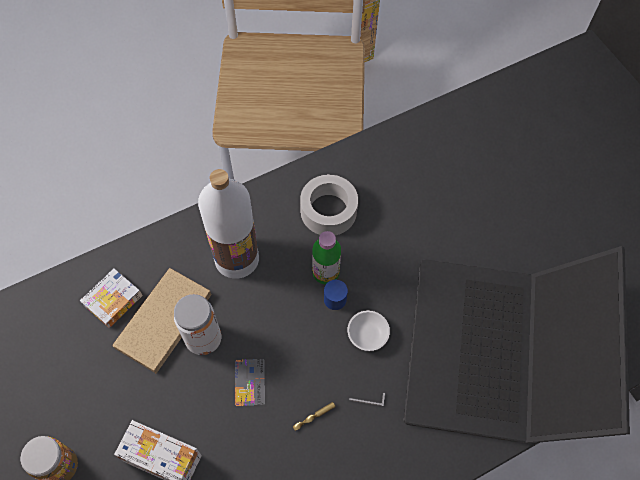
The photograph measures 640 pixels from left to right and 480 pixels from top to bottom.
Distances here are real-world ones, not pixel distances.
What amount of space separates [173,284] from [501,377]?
63.7 cm

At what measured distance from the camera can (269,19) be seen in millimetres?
2940

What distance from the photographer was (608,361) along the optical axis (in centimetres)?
122.6

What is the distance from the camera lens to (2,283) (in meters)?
2.433

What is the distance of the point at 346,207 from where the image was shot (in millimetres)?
1468

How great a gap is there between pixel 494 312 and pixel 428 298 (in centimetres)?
12.7

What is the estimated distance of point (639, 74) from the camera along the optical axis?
5.433 ft

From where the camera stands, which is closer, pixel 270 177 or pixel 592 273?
pixel 592 273

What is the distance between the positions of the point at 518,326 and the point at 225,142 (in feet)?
3.538

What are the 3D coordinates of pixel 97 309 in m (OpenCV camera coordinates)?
(-0.418, 0.130, 1.392)

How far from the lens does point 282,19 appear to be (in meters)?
2.941

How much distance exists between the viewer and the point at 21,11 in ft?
9.674

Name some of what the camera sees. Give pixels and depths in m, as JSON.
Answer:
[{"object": "jar", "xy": [197, 324], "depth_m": 1.255}]

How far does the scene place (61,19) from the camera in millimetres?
2932

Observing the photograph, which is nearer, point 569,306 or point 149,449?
point 149,449

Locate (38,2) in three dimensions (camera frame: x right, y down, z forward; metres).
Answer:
(-1.127, -0.951, 2.970)

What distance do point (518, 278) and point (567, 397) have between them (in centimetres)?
26.5

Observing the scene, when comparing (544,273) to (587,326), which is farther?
(544,273)
